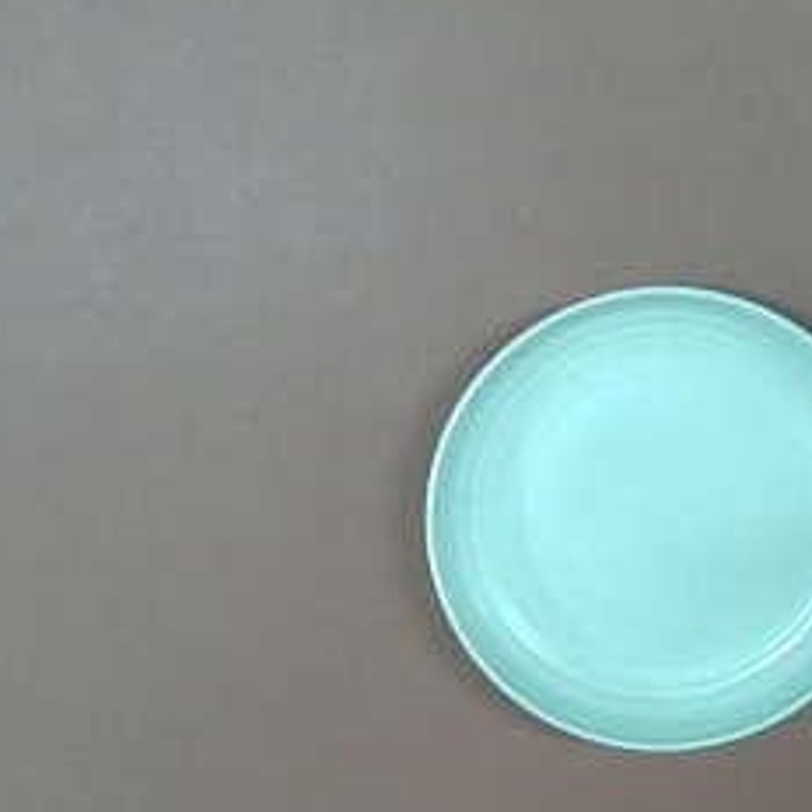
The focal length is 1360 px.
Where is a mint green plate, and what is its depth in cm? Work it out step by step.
Position in the image: (663, 516)
Opposite edges: (663, 288), (663, 750)
Span in pixels = 750 − 288 = 462 px
True span ≈ 19.9 cm
Depth = focal length × true span ÷ span in pixels = 1360 × 19.9 ÷ 462 = 58.6 cm
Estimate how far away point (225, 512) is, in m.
0.594
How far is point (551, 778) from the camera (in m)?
0.620
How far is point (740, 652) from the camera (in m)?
0.599
